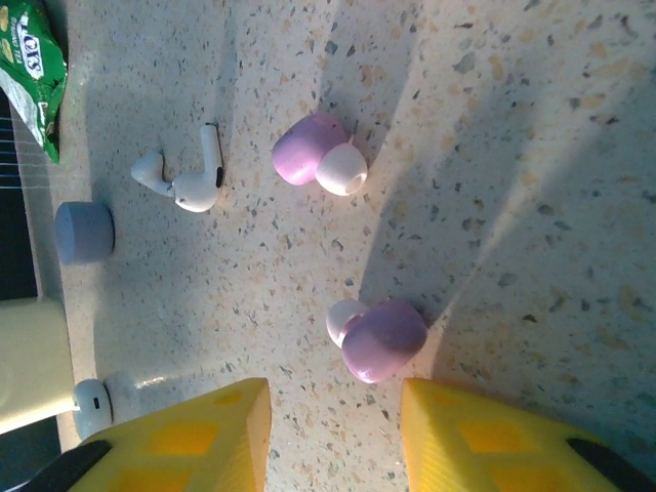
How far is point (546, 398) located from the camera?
0.074 metres

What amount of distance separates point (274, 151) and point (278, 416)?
0.091m

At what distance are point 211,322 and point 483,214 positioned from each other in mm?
128

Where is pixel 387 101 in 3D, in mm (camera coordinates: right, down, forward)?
(14, -35, 93)

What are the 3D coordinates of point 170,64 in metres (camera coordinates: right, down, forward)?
(-0.070, -0.082, 0.175)

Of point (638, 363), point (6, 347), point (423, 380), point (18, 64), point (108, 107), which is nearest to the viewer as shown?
point (638, 363)

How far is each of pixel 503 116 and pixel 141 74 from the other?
19.0cm

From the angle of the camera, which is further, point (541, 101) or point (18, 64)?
point (18, 64)

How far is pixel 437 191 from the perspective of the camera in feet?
0.283

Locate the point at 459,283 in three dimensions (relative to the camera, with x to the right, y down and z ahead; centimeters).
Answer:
(2.7, 0.7, 8.5)

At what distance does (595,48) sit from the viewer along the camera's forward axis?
0.063 m

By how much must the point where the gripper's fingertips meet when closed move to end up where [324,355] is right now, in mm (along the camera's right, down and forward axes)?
(-3, -3, 26)

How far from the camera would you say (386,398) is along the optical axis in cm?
10.3

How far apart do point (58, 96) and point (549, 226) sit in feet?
1.250

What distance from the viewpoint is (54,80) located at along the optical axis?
1.028 ft

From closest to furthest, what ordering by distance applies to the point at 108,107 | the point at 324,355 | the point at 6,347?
the point at 324,355 → the point at 108,107 → the point at 6,347

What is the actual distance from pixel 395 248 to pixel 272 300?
5.6cm

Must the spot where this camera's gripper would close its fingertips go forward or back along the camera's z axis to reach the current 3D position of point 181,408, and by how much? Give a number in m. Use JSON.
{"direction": "back", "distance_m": 0.018}

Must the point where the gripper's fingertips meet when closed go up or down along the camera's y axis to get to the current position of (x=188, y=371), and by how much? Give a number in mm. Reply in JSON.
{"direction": "down", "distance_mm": 25}

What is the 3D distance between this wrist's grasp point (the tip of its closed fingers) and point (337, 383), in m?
0.024

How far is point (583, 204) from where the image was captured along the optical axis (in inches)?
2.62

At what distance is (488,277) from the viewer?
8.0 centimetres

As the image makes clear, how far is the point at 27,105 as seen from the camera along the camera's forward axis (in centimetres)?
34.8

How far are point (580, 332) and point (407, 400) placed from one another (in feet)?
0.120

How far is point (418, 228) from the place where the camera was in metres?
0.091

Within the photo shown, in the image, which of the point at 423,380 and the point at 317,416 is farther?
the point at 317,416

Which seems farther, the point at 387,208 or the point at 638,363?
the point at 387,208
